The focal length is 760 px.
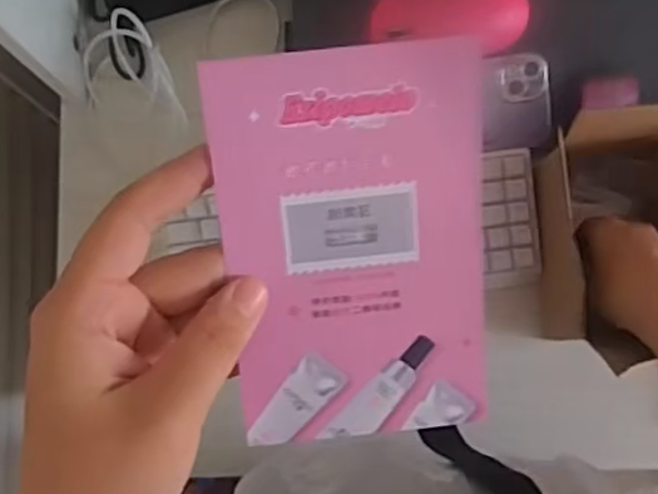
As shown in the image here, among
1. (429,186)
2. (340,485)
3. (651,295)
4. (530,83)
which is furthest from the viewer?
(530,83)

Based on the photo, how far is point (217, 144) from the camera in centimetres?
24.1

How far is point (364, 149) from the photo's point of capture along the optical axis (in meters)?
0.25

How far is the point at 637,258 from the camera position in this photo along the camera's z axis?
49.6 centimetres

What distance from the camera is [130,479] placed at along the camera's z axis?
22.5 cm

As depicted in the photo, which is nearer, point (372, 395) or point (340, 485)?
point (372, 395)

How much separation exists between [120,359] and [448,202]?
0.391 feet

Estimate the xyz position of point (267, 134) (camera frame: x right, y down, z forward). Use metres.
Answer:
(-0.020, -0.036, 0.242)

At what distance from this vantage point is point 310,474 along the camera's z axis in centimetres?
45.9

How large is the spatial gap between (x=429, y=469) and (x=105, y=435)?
25.6cm

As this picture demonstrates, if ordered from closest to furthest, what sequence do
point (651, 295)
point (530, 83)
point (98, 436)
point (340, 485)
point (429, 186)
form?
point (98, 436), point (429, 186), point (340, 485), point (651, 295), point (530, 83)

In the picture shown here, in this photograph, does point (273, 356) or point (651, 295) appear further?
point (651, 295)

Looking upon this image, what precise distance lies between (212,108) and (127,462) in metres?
0.11

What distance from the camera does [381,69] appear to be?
0.24 metres

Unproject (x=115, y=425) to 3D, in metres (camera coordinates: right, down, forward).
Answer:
(-0.064, 0.053, 0.225)

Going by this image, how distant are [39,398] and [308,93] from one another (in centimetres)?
12.6

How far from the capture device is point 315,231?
0.847ft

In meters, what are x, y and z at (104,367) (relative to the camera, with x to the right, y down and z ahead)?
(-0.070, 0.038, 0.234)

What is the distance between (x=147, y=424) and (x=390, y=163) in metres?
0.11

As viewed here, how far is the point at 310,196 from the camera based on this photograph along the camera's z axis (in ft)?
0.83

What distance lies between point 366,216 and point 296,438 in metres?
0.09

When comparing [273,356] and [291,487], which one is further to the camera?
[291,487]

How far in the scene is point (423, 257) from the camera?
26.4 cm
